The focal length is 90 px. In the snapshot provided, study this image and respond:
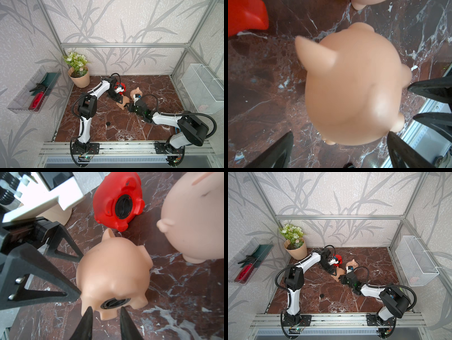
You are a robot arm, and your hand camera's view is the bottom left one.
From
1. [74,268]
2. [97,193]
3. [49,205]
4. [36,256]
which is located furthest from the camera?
[74,268]

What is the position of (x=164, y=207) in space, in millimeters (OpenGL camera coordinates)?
(64, 56, -122)

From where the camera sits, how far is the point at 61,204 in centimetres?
10.4

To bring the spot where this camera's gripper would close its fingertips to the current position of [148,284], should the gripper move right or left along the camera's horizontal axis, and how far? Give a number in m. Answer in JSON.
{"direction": "right", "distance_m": 0.056}

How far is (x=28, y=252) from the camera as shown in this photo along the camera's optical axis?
7.9 centimetres

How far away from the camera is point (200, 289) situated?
0.139 meters

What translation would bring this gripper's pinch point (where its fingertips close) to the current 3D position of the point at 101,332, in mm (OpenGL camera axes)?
(-15, -91, -91)

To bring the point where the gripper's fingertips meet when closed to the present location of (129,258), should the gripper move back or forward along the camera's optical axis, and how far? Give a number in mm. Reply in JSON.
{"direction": "forward", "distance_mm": 22}

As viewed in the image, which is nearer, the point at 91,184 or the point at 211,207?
the point at 211,207

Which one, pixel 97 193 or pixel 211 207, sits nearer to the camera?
pixel 211 207

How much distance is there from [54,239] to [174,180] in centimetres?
29.1

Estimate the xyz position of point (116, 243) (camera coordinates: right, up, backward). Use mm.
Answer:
(5, 15, -125)

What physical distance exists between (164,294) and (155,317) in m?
0.037

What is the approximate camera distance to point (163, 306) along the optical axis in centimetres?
15.2

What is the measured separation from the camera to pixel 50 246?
0.182 m

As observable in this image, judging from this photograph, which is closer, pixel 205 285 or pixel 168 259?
pixel 205 285

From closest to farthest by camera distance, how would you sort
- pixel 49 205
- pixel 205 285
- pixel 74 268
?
pixel 49 205, pixel 205 285, pixel 74 268

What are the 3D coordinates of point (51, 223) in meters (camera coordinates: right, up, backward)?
(-0.102, 0.050, -0.152)

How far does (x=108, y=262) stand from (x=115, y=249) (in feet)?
0.060

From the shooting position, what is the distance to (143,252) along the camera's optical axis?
134 mm

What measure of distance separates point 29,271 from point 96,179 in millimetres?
530

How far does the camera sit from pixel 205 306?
0.428 feet

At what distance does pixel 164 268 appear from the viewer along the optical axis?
0.171 m

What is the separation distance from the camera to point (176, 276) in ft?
0.519

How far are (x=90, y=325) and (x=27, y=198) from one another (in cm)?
14.0

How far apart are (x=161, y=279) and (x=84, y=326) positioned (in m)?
0.144

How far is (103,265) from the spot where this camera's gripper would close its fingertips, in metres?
0.046
